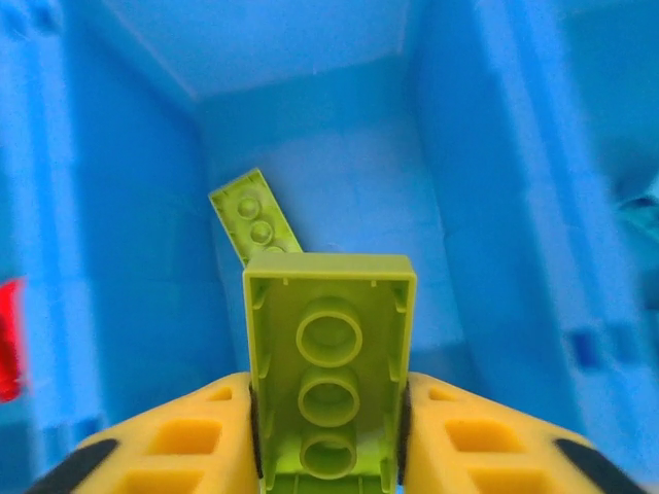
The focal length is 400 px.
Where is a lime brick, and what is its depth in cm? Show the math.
Position in the image: (250, 221)
Endpoints: (228, 236), (280, 208)
Apparent span = √((280 − 228)² + (236 − 208)²) = 59 px
True span ≈ 3.2 cm
Distance = focal length × true span / apparent span = 400 × 3.2 / 59 = 21.7 cm
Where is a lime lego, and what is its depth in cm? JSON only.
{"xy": [330, 340], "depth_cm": 8.5}
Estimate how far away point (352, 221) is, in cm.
22.6
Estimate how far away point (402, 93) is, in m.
0.23
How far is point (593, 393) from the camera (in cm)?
10.7
